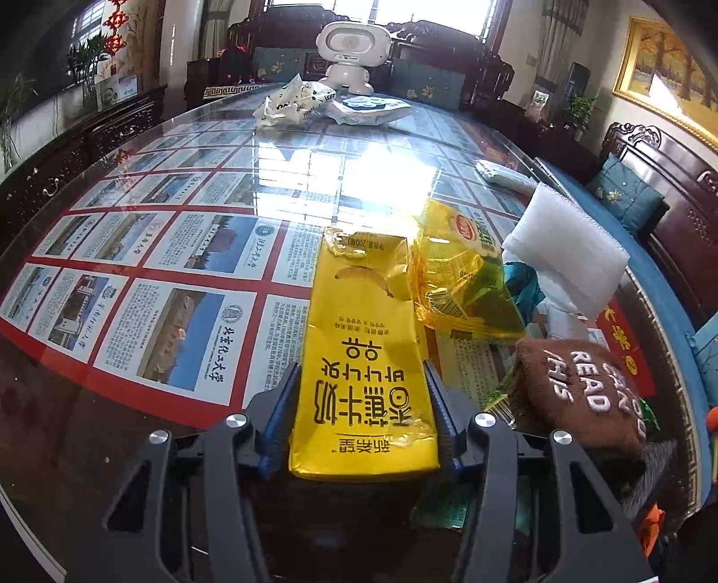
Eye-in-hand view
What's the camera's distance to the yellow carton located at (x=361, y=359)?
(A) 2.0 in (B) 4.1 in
B
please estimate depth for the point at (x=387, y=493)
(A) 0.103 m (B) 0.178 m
A
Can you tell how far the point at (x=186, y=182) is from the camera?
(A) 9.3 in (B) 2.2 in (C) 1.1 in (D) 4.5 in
A
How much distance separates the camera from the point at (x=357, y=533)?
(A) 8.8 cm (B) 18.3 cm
A
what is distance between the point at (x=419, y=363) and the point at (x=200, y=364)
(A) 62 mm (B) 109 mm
B
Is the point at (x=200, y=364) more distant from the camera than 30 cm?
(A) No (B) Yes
A
